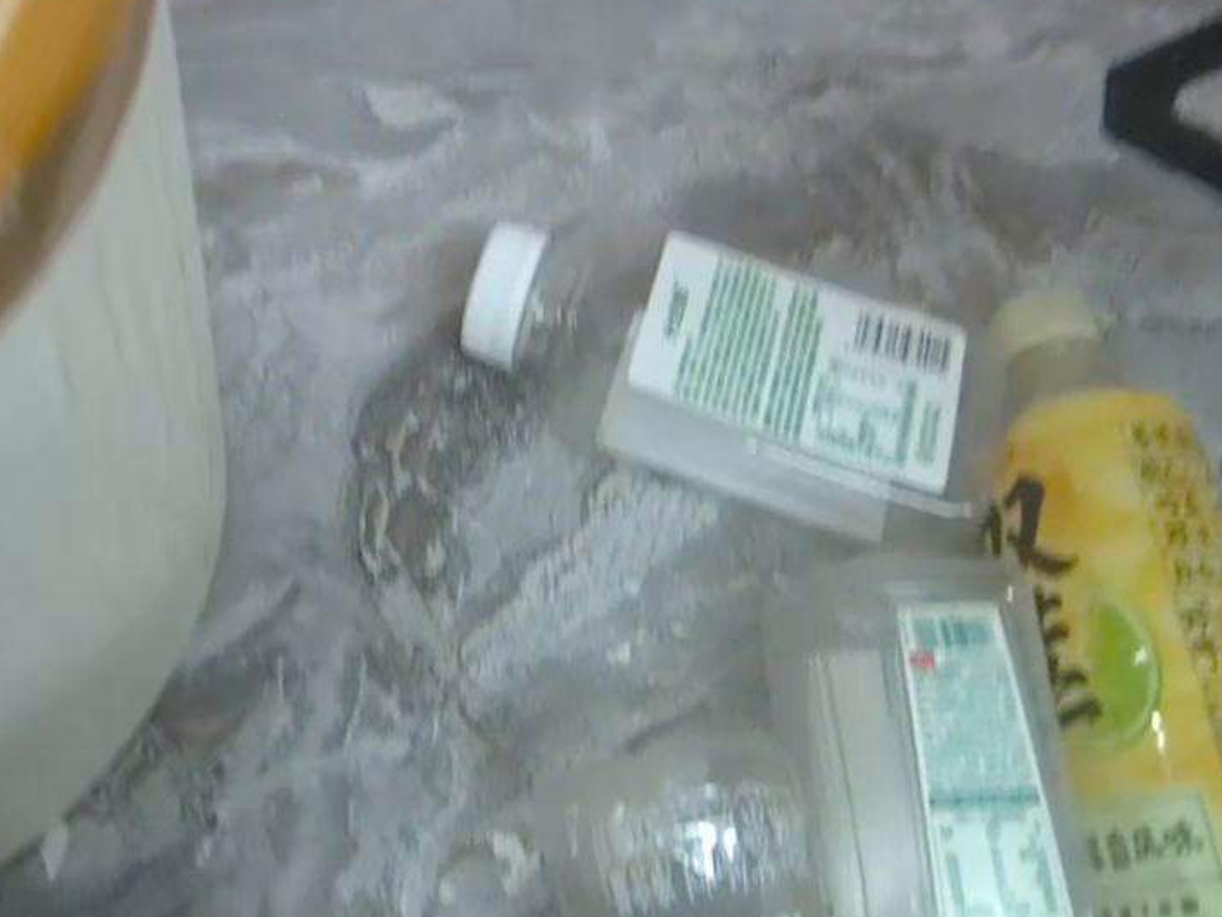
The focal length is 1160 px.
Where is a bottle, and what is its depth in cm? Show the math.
Pixel: (760, 382)
Edge pixels: (469, 286), (960, 449)
Size in the image = sqrt((960 - 469)**2 + (449 - 286)**2) = 517 px
True size ~ 14.7 cm
Depth = focal length * true size / size in the image = 1160 * 14.7 / 517 = 33.0 cm
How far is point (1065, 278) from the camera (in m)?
0.411
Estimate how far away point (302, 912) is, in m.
0.296
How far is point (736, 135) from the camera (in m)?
0.432
